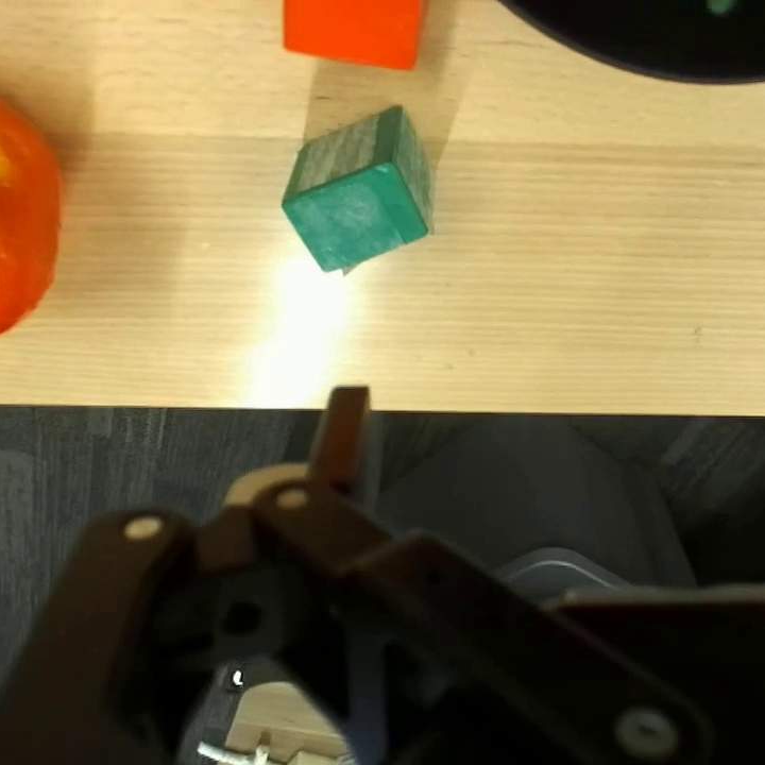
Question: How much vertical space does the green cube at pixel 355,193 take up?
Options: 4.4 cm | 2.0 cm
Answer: 4.4 cm

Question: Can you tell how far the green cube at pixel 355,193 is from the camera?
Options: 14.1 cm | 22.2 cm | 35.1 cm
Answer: 22.2 cm

